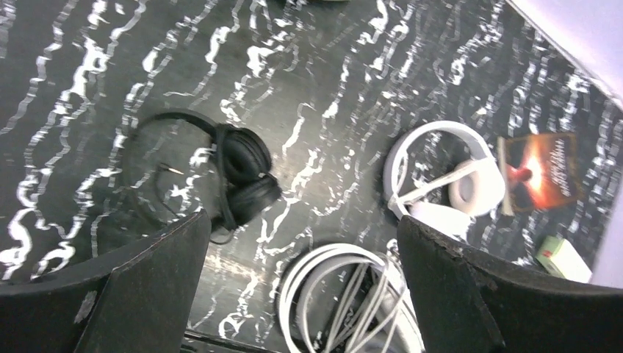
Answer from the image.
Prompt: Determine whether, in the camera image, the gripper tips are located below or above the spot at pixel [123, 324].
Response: Above.

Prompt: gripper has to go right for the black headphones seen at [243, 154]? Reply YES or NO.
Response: NO.

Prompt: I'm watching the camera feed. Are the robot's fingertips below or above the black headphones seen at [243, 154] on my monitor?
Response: Below.

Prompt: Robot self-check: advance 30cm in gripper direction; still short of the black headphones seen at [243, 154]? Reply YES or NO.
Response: NO.

